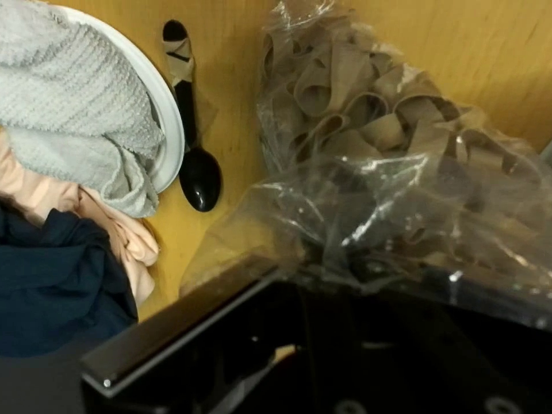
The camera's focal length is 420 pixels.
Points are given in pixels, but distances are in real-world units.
Prompt: How far is the spot at pixel (127,64) away from the spot at pixel (328,16)?
Response: 137 millimeters

Prompt: Compared with the spot at pixel (127,64), is the spot at pixel (454,15) closer to the camera? Write 1 for yes and 0 for no.
Response: 1

Prompt: What's the z-distance of the spot at pixel (83,197) from the camera?
Response: 363 millimeters

Prompt: Is it the spot at pixel (328,16) or the spot at pixel (95,283) that's closer to the camera?
Response: the spot at pixel (328,16)

